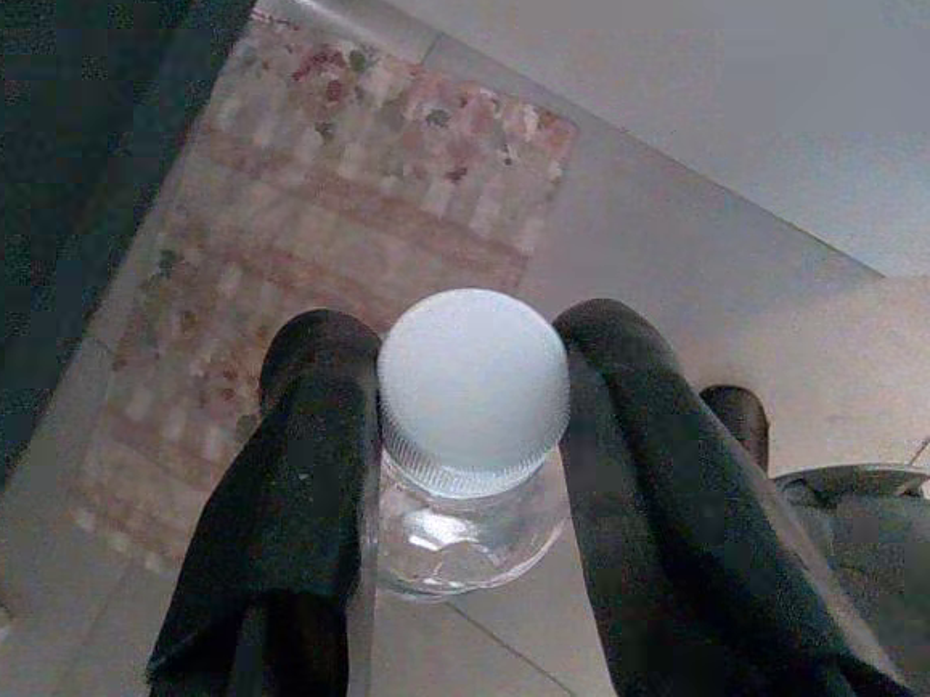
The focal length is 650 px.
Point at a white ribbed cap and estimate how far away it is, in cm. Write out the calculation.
Position in the image: (471, 366)
Endpoints: (473, 289), (473, 497)
Apparent span = 497 - 289 = 208 px
Physical span: about 3.0 cm
Distance from the camera = focal length * physical span / apparent span = 650 * 3.0 / 208 = 9.4 cm
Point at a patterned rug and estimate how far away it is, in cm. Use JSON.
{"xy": [354, 182], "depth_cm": 70.3}
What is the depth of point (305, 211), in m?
0.72
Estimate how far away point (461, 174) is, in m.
0.68
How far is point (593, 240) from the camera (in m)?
0.65
